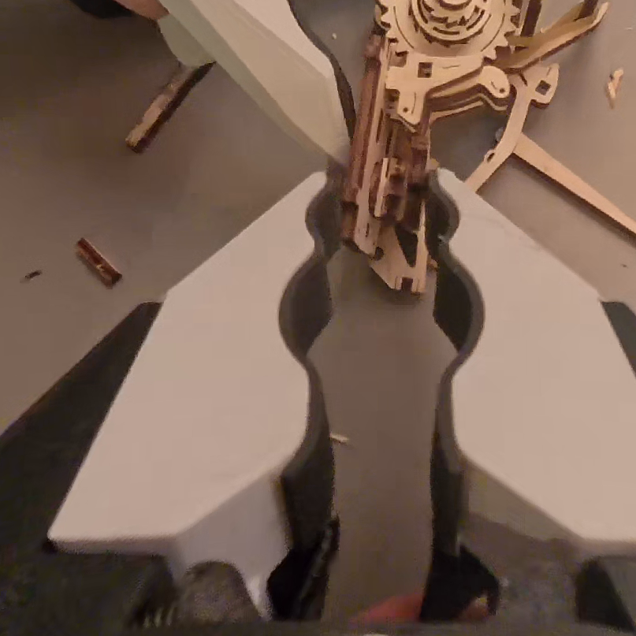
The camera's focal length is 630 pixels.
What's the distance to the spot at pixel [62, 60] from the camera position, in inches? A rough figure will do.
9in

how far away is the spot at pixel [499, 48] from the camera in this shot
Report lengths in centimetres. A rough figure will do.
15cm

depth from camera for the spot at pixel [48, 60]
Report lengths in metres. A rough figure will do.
0.23m

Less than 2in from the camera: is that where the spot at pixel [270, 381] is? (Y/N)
N

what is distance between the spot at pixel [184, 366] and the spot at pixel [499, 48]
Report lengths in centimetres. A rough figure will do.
11cm

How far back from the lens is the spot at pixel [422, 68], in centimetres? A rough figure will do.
14cm

